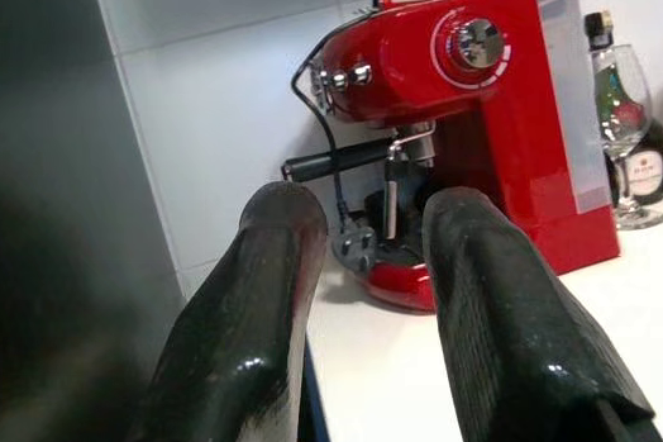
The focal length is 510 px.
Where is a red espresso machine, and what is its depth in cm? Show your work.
Position in the image: (476, 79)
Opposite edges: (282, 170), (596, 122)
Apparent size = sqrt((596 - 282)**2 + (170 - 122)**2) = 318 px
True size ~ 31.8 cm
Distance = focal length * true size / apparent size = 510 * 31.8 / 318 = 51.0 cm
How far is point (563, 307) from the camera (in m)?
0.062
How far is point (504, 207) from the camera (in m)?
0.488
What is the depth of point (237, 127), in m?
0.679
